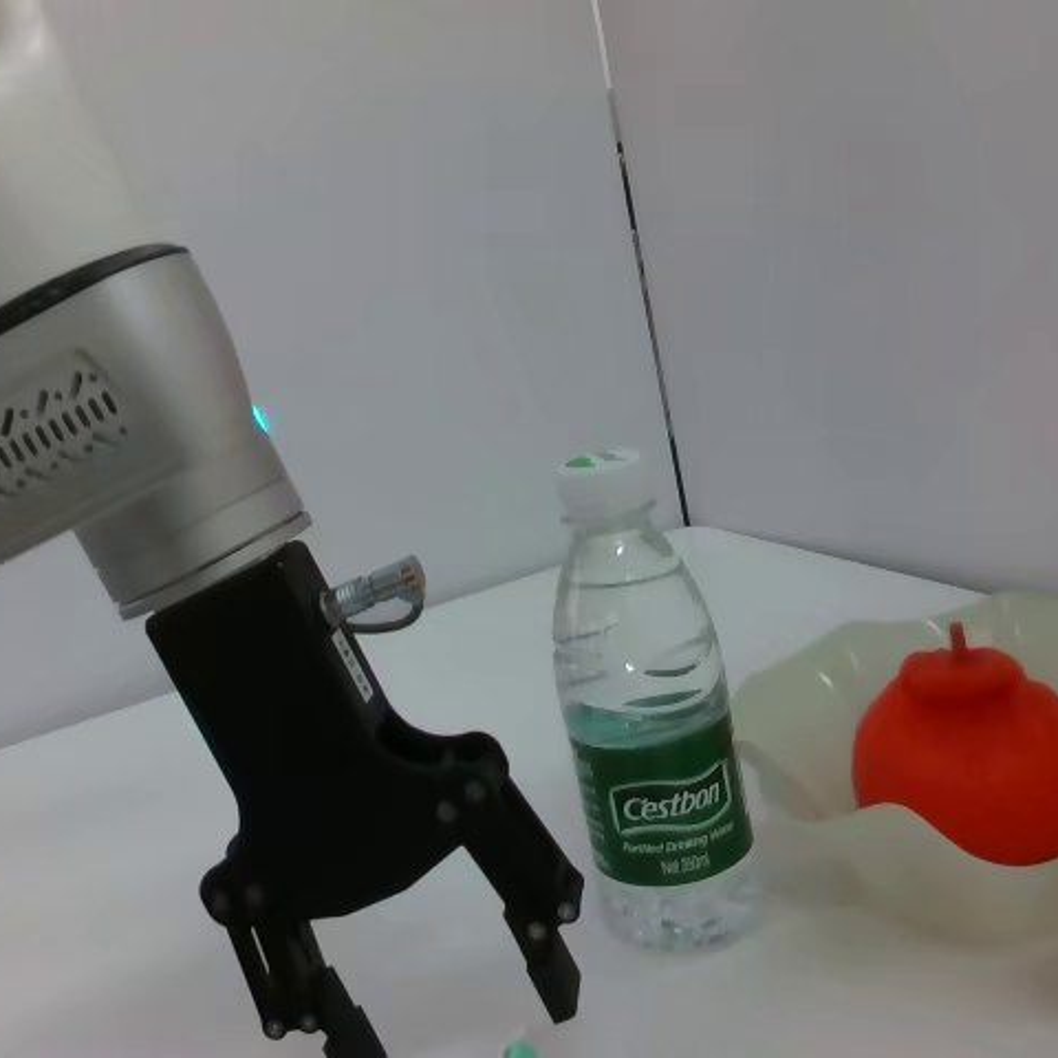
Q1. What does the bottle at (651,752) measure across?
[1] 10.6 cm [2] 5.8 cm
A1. 2

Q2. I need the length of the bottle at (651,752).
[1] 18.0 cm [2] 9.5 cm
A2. 1

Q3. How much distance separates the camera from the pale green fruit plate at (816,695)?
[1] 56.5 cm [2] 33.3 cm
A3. 1

